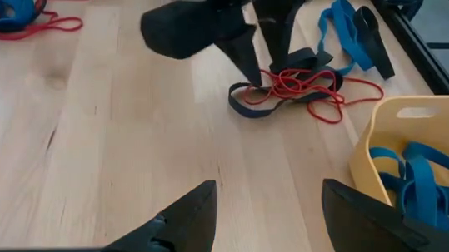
**Question:** Looking down the gripper's axis, how far ahead of the tips is the yellow rounded plastic tub seen at (407,133) in inches?
**Answer:** 7.2 in

**Question:** Estimate the left/right move needed to align the gripper with the yellow rounded plastic tub seen at (407,133). (in inches)
**Answer:** right by 6.7 in

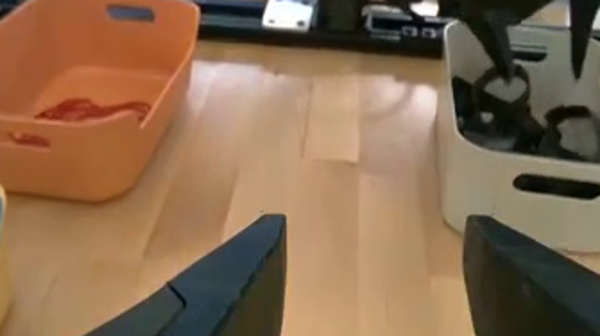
**Question:** Looking down the gripper's axis, how far ahead of the tips is the grey basket seen at (536,172) in inches?
**Answer:** 9.4 in

**Question:** Estimate the left/right move needed to align the gripper with the grey basket seen at (536,172). (in inches)
**Answer:** right by 4.8 in

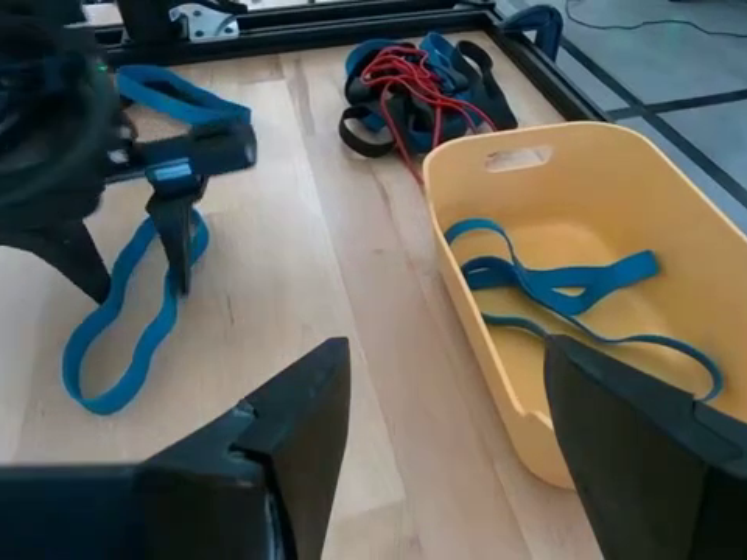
**Question:** Looking down the gripper's axis, how far ahead of the tips is the yellow basket seen at (738,311) in inches?
**Answer:** 5.5 in

**Question:** Estimate the left/right move needed to align the gripper with the yellow basket seen at (738,311). (in inches)
**Answer:** right by 6.6 in

